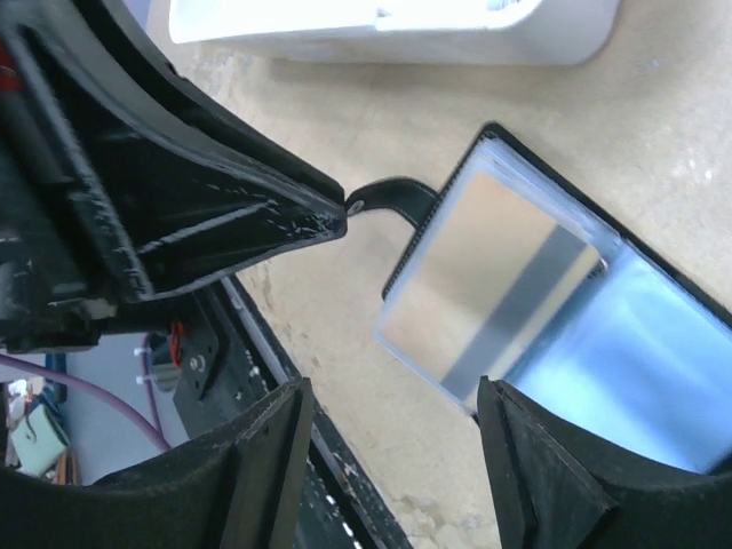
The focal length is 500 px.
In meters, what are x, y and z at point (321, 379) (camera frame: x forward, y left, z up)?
(0.310, 0.027, -0.065)

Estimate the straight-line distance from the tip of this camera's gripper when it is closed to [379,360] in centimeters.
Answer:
12.4

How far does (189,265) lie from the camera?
0.197 metres

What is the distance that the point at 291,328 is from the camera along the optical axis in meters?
0.336

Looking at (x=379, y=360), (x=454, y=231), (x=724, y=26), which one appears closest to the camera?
(x=724, y=26)

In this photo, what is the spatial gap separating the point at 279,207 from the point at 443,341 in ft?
0.285

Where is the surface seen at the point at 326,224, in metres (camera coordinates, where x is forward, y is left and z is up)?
(0.204, 0.016, 0.020)

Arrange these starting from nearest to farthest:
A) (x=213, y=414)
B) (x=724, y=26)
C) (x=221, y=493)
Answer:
(x=221, y=493)
(x=724, y=26)
(x=213, y=414)

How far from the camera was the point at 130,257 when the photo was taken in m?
0.177

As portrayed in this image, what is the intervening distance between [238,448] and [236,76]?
36.2cm

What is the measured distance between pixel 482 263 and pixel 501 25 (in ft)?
0.285

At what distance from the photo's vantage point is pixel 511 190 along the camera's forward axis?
18.2 cm

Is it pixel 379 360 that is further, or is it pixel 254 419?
pixel 379 360

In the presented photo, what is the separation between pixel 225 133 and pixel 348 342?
0.143 m

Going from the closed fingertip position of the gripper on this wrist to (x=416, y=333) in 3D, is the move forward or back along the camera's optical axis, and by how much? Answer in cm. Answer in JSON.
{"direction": "forward", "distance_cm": 7.2}

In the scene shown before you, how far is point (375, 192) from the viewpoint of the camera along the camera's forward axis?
0.882ft

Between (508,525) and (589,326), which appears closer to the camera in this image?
(508,525)

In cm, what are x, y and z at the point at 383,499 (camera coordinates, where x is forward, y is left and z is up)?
(26.7, -1.0, -12.2)

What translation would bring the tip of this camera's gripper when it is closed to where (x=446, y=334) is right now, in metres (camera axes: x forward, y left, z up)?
(0.062, -0.025, 0.003)

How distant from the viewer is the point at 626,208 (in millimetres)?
170

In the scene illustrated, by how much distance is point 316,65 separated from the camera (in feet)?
1.020

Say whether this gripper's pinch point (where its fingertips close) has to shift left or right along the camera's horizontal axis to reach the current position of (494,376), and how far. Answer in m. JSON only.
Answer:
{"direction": "right", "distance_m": 0.042}

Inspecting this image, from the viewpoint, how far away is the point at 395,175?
259 millimetres

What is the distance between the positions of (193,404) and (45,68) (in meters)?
0.346

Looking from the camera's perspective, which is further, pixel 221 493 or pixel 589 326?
pixel 589 326

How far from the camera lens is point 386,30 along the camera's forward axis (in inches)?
6.97

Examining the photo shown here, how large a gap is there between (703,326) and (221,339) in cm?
33.0
